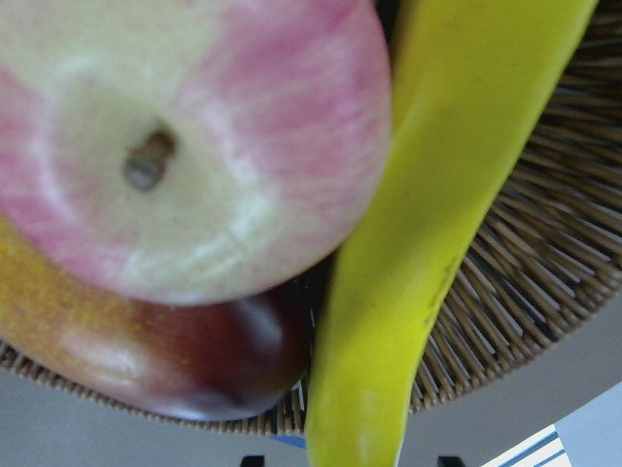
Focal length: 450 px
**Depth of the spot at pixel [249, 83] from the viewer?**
0.06 m

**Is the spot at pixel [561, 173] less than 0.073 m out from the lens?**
nope

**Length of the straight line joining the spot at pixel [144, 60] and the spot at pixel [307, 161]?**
0.03 m

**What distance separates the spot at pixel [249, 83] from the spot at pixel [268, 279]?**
0.04 m

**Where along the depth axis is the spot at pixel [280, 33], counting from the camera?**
0.06 m

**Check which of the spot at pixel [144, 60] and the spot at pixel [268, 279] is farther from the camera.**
the spot at pixel [268, 279]

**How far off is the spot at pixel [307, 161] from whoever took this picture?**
0.07 m

